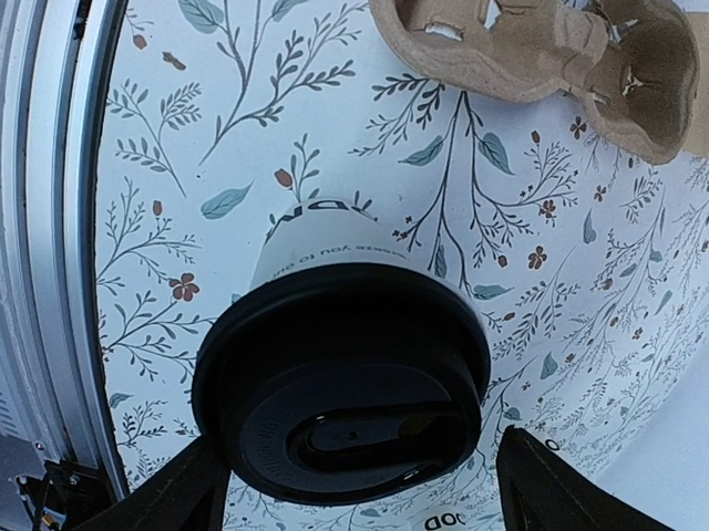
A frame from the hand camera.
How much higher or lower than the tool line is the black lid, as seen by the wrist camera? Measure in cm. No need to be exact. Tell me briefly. I'd say 3 cm up.
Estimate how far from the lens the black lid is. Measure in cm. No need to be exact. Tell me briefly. Close to 8 cm.
